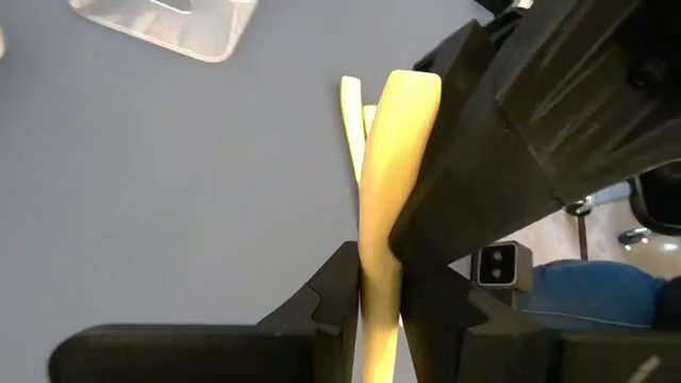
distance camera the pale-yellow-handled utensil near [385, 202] 8.0 centimeters
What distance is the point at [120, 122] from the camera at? 24.5 centimeters
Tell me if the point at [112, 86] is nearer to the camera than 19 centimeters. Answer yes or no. no
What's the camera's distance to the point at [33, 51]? 23.1 centimeters
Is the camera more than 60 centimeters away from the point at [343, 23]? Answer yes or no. no
